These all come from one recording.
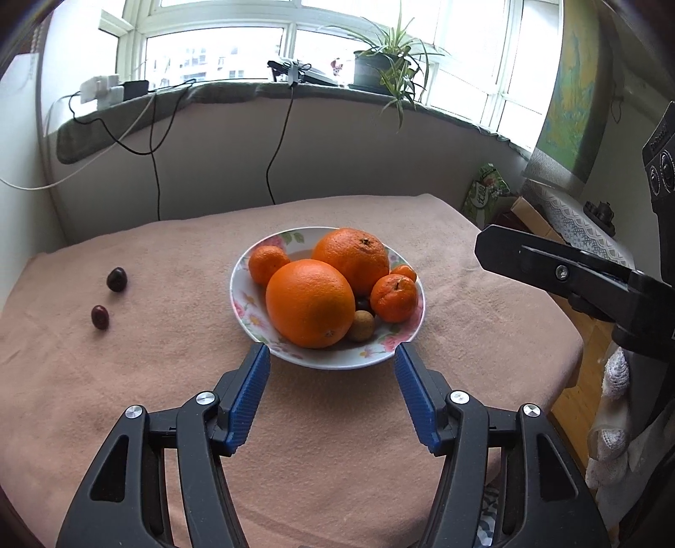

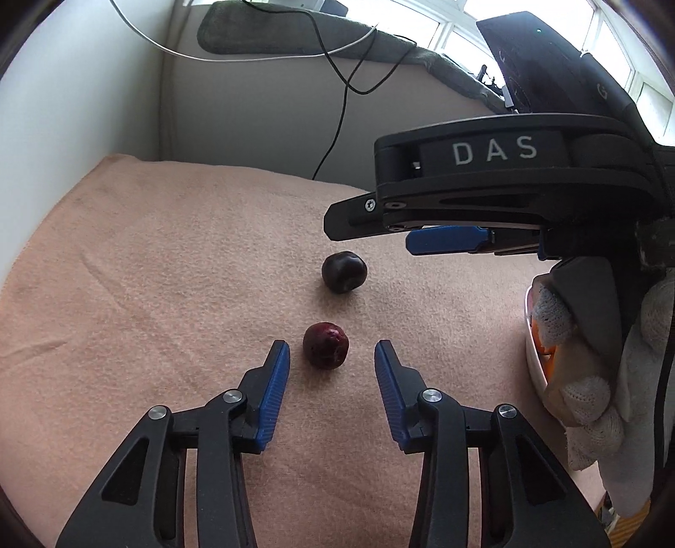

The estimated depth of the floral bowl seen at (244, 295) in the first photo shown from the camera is 22 cm.
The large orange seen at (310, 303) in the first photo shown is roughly 7 cm across.
